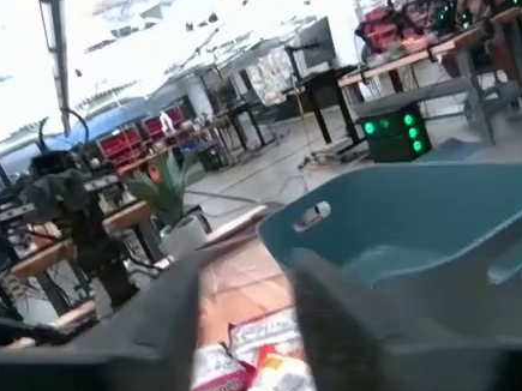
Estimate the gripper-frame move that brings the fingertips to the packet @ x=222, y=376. right by 0.2 centimetres, down by 21.1 centimetres, forward by 18.1 centimetres
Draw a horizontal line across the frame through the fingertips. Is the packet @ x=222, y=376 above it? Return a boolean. false
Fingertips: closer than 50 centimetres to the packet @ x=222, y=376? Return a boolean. true
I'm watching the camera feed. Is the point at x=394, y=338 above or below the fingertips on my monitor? below
